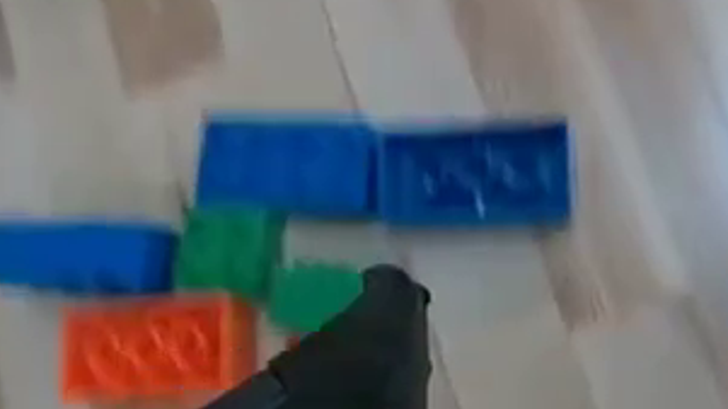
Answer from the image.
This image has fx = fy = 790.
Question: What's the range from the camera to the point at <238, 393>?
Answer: 75 mm.

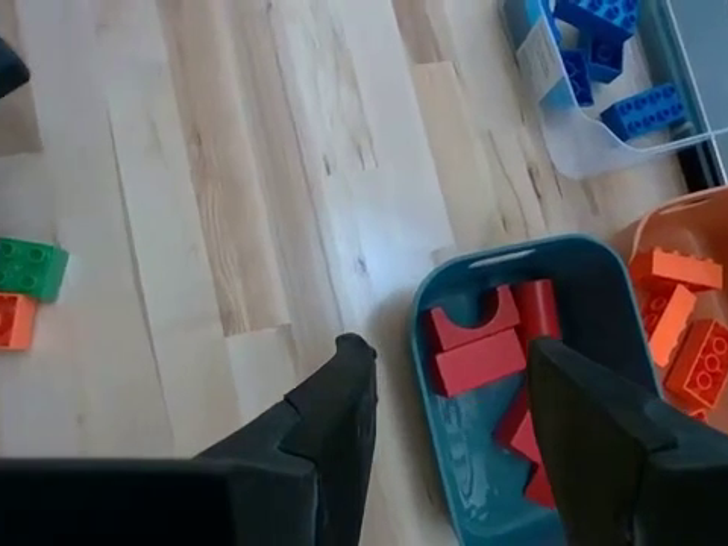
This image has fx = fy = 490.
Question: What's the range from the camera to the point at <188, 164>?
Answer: 350 mm.

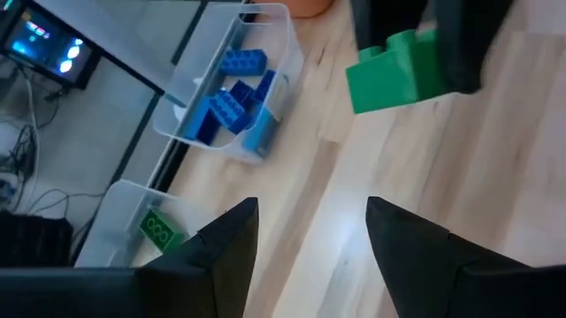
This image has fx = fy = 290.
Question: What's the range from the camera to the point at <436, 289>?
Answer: 65 mm.

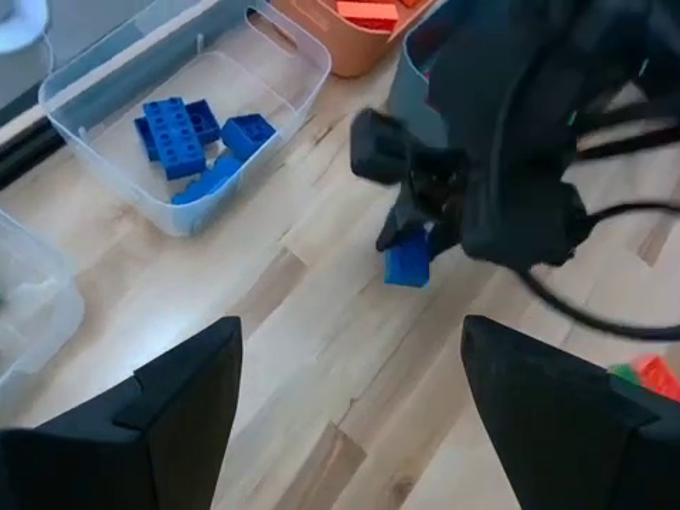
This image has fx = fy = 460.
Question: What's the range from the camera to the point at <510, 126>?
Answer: 208 mm.

